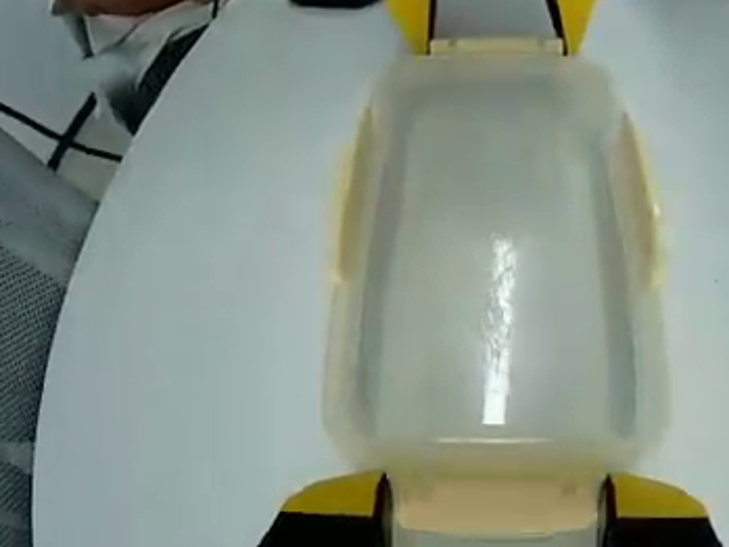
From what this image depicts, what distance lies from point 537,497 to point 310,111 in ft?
0.744

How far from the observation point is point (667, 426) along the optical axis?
0.421ft

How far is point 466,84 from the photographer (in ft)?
0.570

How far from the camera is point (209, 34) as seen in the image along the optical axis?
337mm

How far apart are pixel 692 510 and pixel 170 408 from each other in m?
0.203

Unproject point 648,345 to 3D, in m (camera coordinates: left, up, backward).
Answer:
(-0.107, -0.029, -0.141)

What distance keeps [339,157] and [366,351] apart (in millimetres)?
111

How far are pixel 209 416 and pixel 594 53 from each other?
291 millimetres

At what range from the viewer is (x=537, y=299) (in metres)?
0.133

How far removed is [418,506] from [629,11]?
335 mm

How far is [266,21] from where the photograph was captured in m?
0.319

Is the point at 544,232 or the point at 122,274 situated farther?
the point at 122,274

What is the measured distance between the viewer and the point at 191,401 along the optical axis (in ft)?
0.612

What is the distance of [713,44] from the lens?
0.206 metres

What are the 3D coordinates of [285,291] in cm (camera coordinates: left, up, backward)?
(3.6, -0.8, -19.7)

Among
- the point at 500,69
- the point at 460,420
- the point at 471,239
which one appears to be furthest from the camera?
the point at 500,69

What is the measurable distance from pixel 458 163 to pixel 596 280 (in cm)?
6.7

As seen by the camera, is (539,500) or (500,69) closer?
(539,500)

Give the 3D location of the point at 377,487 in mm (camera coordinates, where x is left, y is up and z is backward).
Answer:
(0, -51, -98)

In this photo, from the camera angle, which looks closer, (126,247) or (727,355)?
(727,355)

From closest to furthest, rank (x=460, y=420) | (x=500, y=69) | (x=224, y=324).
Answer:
(x=460, y=420), (x=500, y=69), (x=224, y=324)

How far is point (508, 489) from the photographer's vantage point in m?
0.105

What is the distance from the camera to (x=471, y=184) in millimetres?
155
